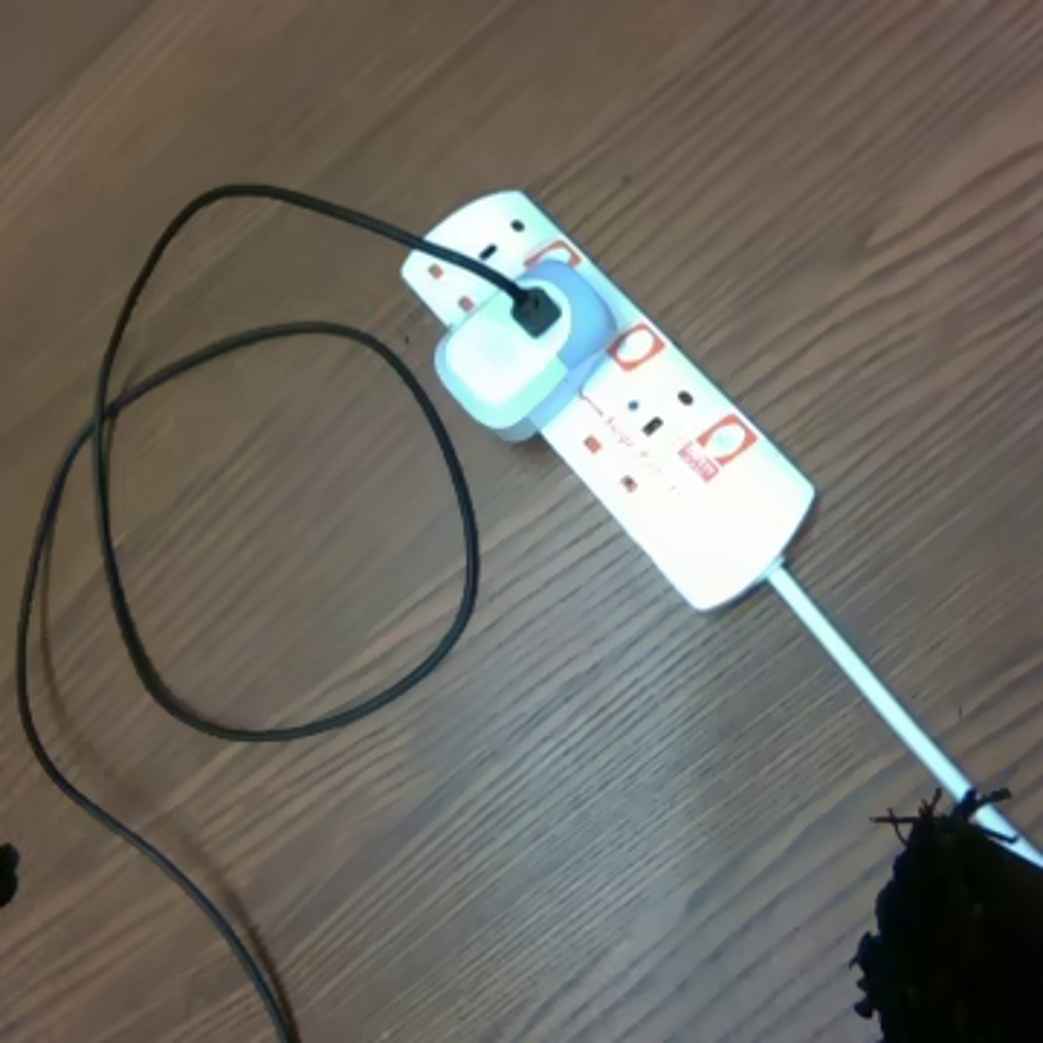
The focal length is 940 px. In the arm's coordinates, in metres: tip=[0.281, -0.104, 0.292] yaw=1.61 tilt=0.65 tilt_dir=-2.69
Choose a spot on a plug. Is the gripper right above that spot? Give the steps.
Plug: at (520, 357)
Where the gripper would land: (661, 723)
Offset right in the image ≈ -0.046 m
Offset up in the image ≈ 0.140 m
Image right, in the arm's axes = (cos(yaw), sin(yaw)) = (cos(1.61), sin(1.61)) = (-0.039, 0.999)
Image up, in the arm's axes = (-sin(yaw), cos(yaw)) = (-0.999, -0.039)
Move = offset right × image right + offset up × image up = -0.046 × (-0.039, 0.999) + 0.140 × (-0.999, -0.039) = (-0.138, -0.051) m
New position = tip + move = (0.281, -0.104) + (-0.138, -0.051) = (0.143, -0.155) m
Distance to move = √((-0.138)² + (-0.051)²) = 0.147 m
Lined up (within 0.02 m)? 0.147 ≥ 0.02, so no
